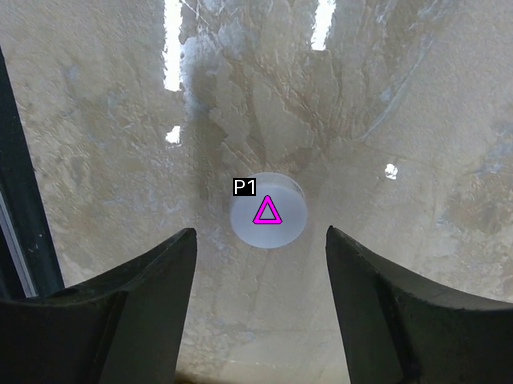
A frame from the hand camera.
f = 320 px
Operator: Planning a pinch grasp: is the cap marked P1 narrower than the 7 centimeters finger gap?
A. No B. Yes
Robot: B
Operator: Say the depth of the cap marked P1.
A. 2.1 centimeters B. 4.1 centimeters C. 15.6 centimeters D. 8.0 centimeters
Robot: C
